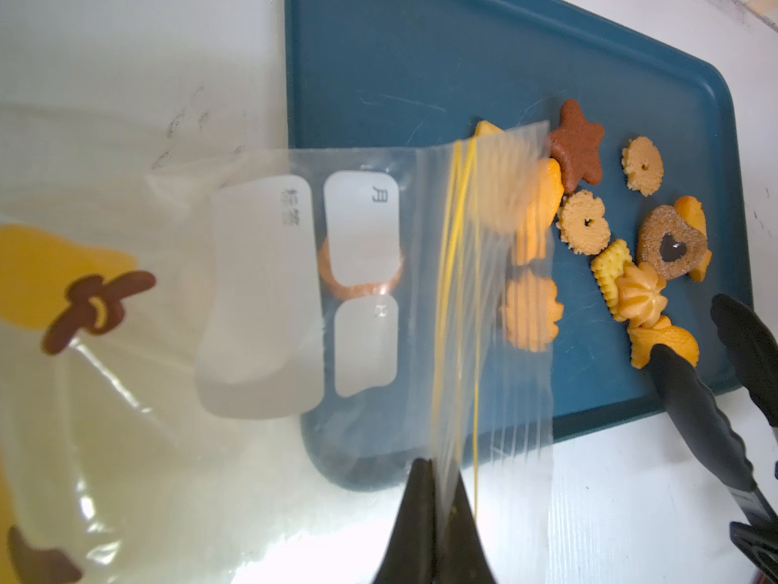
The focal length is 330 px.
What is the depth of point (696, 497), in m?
0.262
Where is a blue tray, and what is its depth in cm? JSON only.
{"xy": [403, 69], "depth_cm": 17.9}
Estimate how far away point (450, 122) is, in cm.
18.8
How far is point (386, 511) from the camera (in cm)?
16.5
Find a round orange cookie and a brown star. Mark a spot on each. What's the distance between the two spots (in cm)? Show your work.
Round orange cookie: at (584, 232), depth ≈ 21.4 cm
Brown star: at (578, 136), depth ≈ 20.4 cm
Difference in the image plane ≈ 5.5 cm
Depth difference = 21.4 − 20.4 = 1.0 cm
Straight-line distance = √(difference in the image plane² + depth difference²) = √(5.5² + 1.0²) = 5.6 cm
